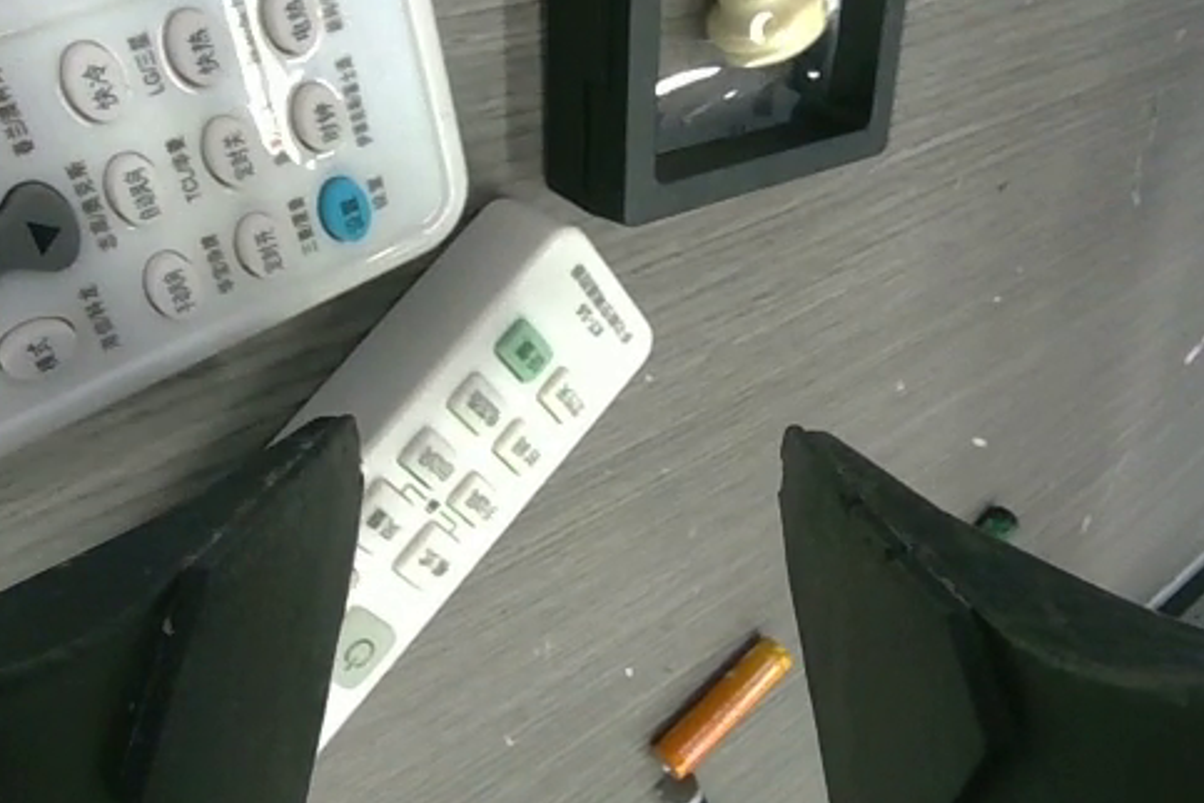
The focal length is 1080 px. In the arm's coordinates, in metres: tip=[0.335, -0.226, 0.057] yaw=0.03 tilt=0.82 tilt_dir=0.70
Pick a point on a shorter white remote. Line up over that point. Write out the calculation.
Shorter white remote: pixel (479, 382)
Going straight down, the gripper lands at: (478, 393)
Gap right in the image ≈ 0.000 m
Gap up in the image ≈ 0.001 m
Image right, in the arm's axes = (cos(yaw), sin(yaw)) = (cos(0.03), sin(0.03)) = (1.000, 0.030)
Image up, in the arm's axes = (-sin(yaw), cos(yaw)) = (-0.030, 1.000)
Move = gap right × image right + gap up × image up = 0.000 × (1.000, 0.030) + 0.001 × (-0.030, 1.000) = (0.000, 0.001) m
New position = tip + move = (0.335, -0.226) + (0.000, 0.001) = (0.335, -0.225) m
Distance to move = √(0.000² + 0.001²) = 0.001 m
Lined up to begin with (within 0.02 m)? 0.001 < 0.02, so yes
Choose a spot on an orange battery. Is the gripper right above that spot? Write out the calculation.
Orange battery: pixel (759, 672)
Going straight down, the gripper lands at: (478, 393)
Gap right in the image ≈ 0.094 m
Gap up in the image ≈ -0.120 m
Image right, in the arm's axes = (cos(yaw), sin(yaw)) = (cos(0.03), sin(0.03)) = (1.000, 0.030)
Image up, in the arm's axes = (-sin(yaw), cos(yaw)) = (-0.030, 1.000)
Move = gap right × image right + gap up × image up = 0.094 × (1.000, 0.030) + (-0.120) × (-0.030, 1.000) = (0.098, -0.117) m
New position = tip + move = (0.335, -0.226) + (0.098, -0.117) = (0.433, -0.343) m
Distance to move = √(0.098² + (-0.117)²) = 0.153 m
Lined up (within 0.02 m)? 0.153 ≥ 0.02, so no
